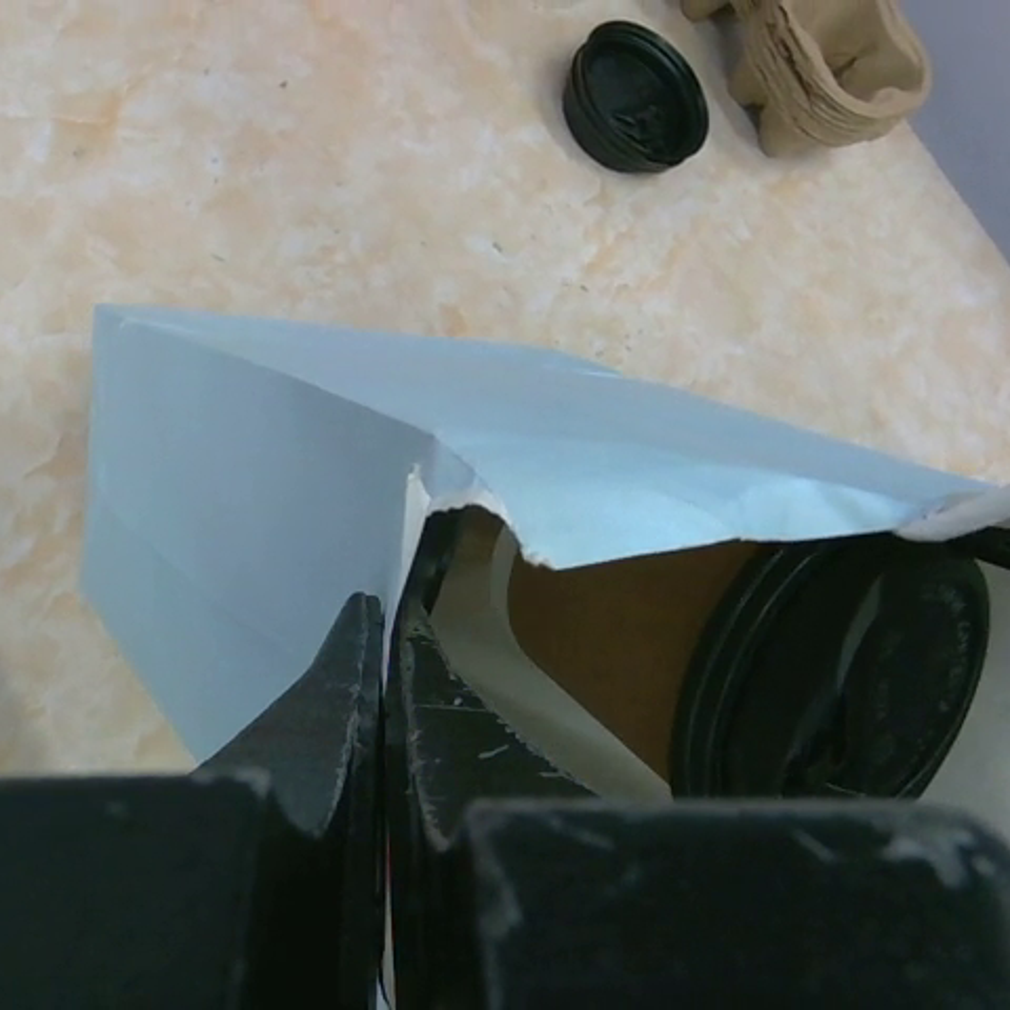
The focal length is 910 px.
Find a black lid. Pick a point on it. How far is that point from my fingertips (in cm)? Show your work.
Where the fingertips would meet: pixel (385, 624), depth ≈ 14.9 cm
Black lid: pixel (634, 95), depth ≈ 55.0 cm
Forward = object depth − fingertip depth = 55.0 − 14.9 = 40.1 cm
Right of the fingertips ≈ 15.1 cm
Down from the fingertips ≈ -26.8 cm
Straight-line distance = √(forward² + right² + down²) = √(40.1² + 15.1² + (-26.8)²) = 50.5 cm
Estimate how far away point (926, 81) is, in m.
0.56
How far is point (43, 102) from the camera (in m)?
0.44
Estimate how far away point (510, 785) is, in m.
0.08
